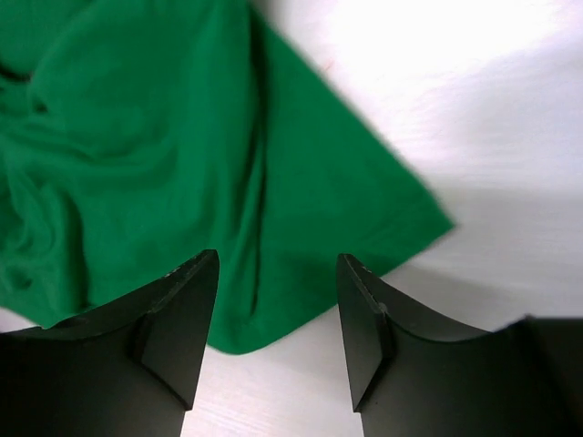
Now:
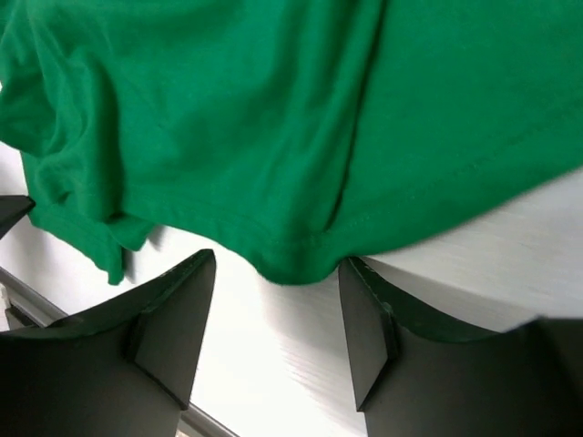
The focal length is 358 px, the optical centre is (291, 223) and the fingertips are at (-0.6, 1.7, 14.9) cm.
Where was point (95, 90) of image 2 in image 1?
[63, 214]
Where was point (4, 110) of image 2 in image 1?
out of view
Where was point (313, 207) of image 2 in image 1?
[238, 302]
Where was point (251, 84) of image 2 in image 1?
[187, 224]
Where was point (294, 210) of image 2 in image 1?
[226, 304]
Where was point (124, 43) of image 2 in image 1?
[89, 187]
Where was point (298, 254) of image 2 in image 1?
[232, 335]
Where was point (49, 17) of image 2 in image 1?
[26, 168]
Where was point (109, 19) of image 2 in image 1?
[78, 174]
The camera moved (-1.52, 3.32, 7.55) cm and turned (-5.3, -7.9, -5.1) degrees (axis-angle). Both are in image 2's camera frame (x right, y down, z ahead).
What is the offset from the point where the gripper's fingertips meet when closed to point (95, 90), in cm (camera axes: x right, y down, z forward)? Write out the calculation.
In image 1: (63, 214)
Lens distortion: small
Corrected for the turn = (63, 214) rotated by (5.3, 7.9, 5.1) degrees = (128, 166)
Shift in y = 166 - 90 = 76 px
Pixels from centre = 166 - 223 = -57 px
Depth = (focal length * move down - pixels from centre * move ahead) / shift = (358 * 3.32 - (-57) * 7.55) / 76 = (1188.56 - (-430.35)) / 76 = 1618.91 / 76 = 21.3 cm
Right of the camera ≈ -11.9 cm
Down from the camera ≈ -8.1 cm
Offset = (right, down, depth) - fingertips = (-11.9, -8.1, 21.3) - (-0.6, 1.7, 14.9) = (-11.3, -9.8, 6.4) cm
Between the fingers? no
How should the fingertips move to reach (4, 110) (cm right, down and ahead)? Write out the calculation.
In image 1: out of view, so can't triangulate
Depth by eye ≈ 26.9 cm
Right of the camera ≈ -21.9 cm
Down from the camera ≈ -8.6 cm
Offset = (right, down, depth) - fingertips = (-21.9, -8.6, 26.9) - (-0.6, 1.7, 14.9) = (-21.3, -10.3, 12.0) cm
Between the fingers? no
